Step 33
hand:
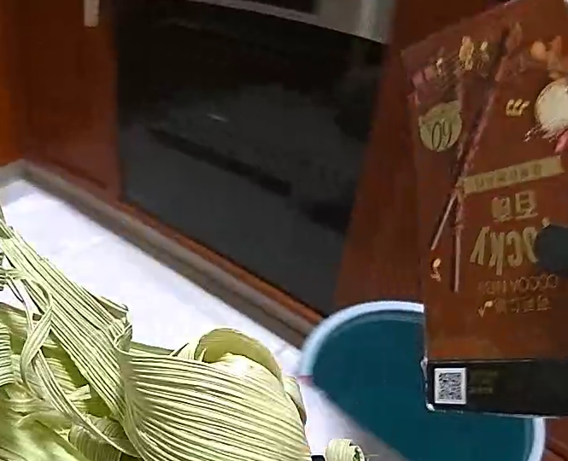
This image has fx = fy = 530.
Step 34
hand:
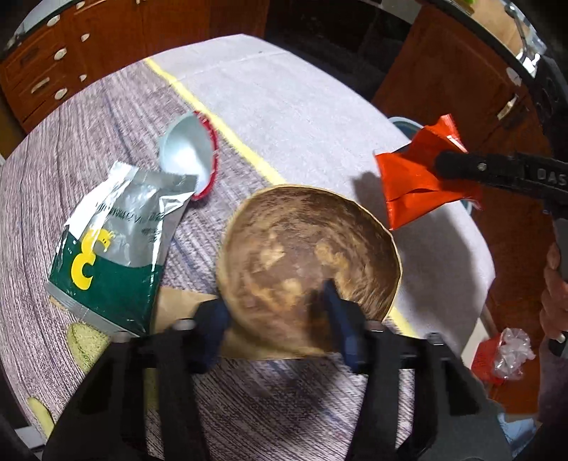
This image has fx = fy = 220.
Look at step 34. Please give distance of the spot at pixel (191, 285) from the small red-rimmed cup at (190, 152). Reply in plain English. Straight-line distance, the spot at pixel (191, 285) to the small red-rimmed cup at (190, 152): 96 millimetres.
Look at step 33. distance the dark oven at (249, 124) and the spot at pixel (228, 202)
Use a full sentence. The Euclidean distance from the dark oven at (249, 124) to the spot at pixel (228, 202) measures 176 millimetres.
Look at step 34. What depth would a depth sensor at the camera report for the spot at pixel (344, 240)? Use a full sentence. Relative to the camera, the spot at pixel (344, 240) sits at a depth of 143 millimetres.
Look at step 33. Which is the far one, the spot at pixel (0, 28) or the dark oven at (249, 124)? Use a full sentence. Between the spot at pixel (0, 28) and the dark oven at (249, 124), the one lying at greater depth is the spot at pixel (0, 28).
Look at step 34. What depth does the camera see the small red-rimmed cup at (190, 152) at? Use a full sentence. Measured from the camera, the small red-rimmed cup at (190, 152) is 149 millimetres away.
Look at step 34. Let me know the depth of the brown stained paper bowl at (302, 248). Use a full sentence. Relative to the camera, the brown stained paper bowl at (302, 248) sits at a depth of 145 millimetres.
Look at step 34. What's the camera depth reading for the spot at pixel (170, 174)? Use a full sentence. From the look of it, the spot at pixel (170, 174) is 147 millimetres from the camera.
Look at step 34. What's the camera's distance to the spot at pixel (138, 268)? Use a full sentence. The spot at pixel (138, 268) has a depth from the camera of 114 millimetres.
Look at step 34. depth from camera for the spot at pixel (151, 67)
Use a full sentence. The image puts the spot at pixel (151, 67) at a depth of 225 millimetres.
